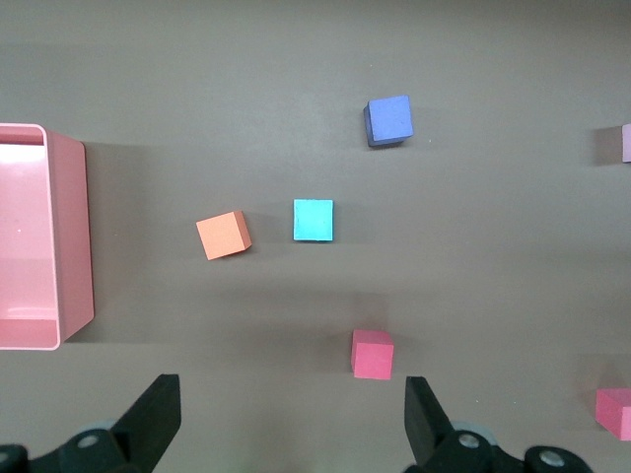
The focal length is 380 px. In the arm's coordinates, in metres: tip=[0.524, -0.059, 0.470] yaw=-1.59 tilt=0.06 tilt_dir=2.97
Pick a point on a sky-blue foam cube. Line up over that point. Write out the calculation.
Sky-blue foam cube: pixel (312, 214)
Going straight down, the gripper lands at: (314, 240)
Offset right in the picture ≈ -0.003 m
Offset up in the picture ≈ 0.040 m
Picture right, in the arm's axes = (cos(yaw), sin(yaw)) = (cos(-1.59), sin(-1.59)) = (-0.019, -1.000)
Picture up, in the arm's axes = (-sin(yaw), cos(yaw)) = (1.000, -0.019)
Move = offset right · picture right + offset up · picture up = -0.003 · (-0.019, -1.000) + 0.040 · (1.000, -0.019) = (0.040, 0.002) m
Target = tip + move = (0.524, -0.059) + (0.040, 0.002) = (0.564, -0.057) m
Distance to move = √(0.040² + 0.002²) = 0.040 m
Lined up to begin with (within 0.02 m)? 0.040 ≥ 0.02, so no
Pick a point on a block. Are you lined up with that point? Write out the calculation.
Block: pixel (224, 234)
Going straight down, the gripper lands at: (314, 240)
Offset right in the picture ≈ -0.135 m
Offset up in the picture ≈ 0.012 m
Picture right, in the arm's axes = (cos(yaw), sin(yaw)) = (cos(-1.59), sin(-1.59)) = (-0.019, -1.000)
Picture up, in the arm's axes = (-sin(yaw), cos(yaw)) = (1.000, -0.019)
Move = offset right · picture right + offset up · picture up = -0.135 · (-0.019, -1.000) + 0.012 · (1.000, -0.019) = (0.015, 0.135) m
Target = tip + move = (0.524, -0.059) + (0.015, 0.135) = (0.539, 0.076) m
Distance to move = √(0.015² + 0.135²) = 0.136 m
Lined up (within 0.02 m)? 0.136 ≥ 0.02, so no
